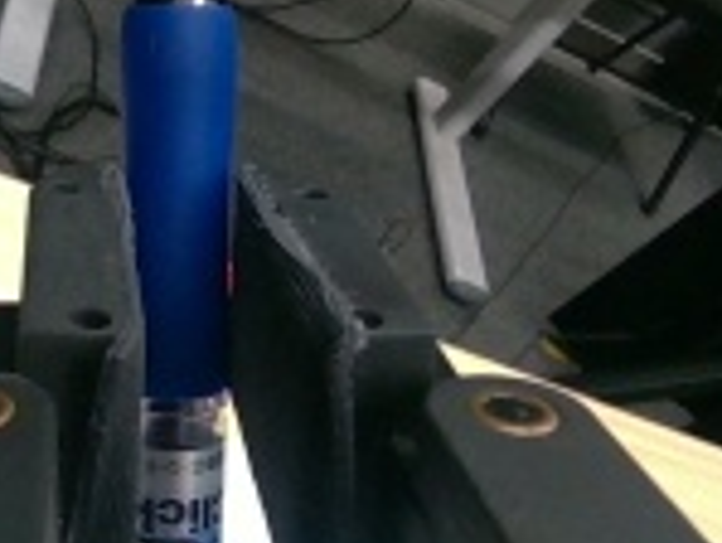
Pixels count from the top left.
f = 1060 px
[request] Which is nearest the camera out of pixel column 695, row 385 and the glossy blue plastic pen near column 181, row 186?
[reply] The glossy blue plastic pen near column 181, row 186
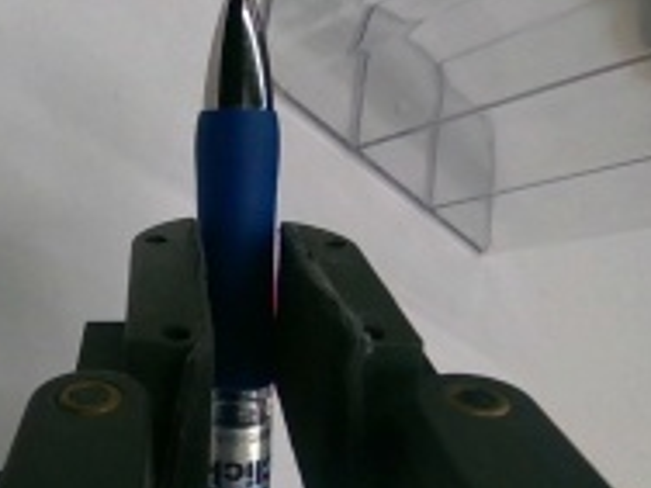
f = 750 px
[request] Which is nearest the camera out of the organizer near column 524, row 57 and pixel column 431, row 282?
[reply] The organizer near column 524, row 57
